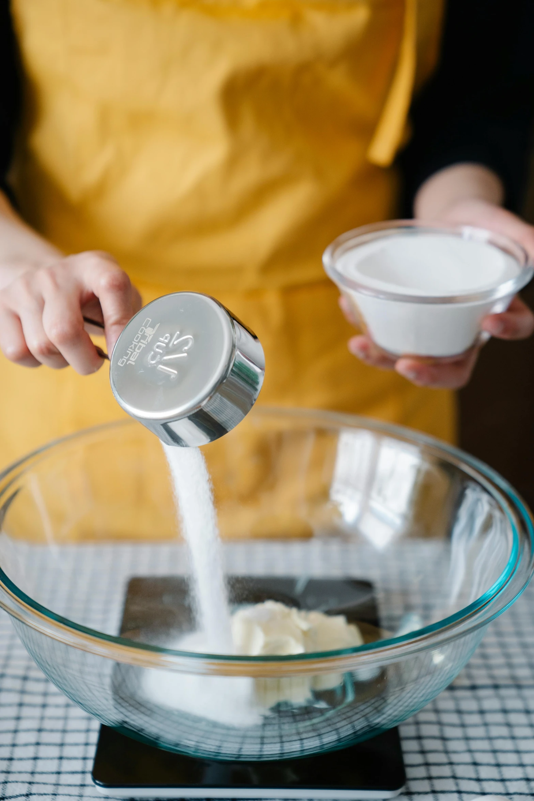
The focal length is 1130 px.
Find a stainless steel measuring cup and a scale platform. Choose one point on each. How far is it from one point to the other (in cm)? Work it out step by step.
Stainless steel measuring cup: at (187, 369), depth ≈ 54.2 cm
Scale platform: at (248, 779), depth ≈ 58.0 cm
Gap across the image ≈ 21.2 cm
Depth gap = 58.0 - 54.2 = 3.8 cm
Total distance = √(gap across the image² + depth gap²) = √(21.2² + 3.8²) = 21.5 cm
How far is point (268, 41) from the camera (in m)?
0.799
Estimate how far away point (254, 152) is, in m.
0.837
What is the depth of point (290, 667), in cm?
52.6
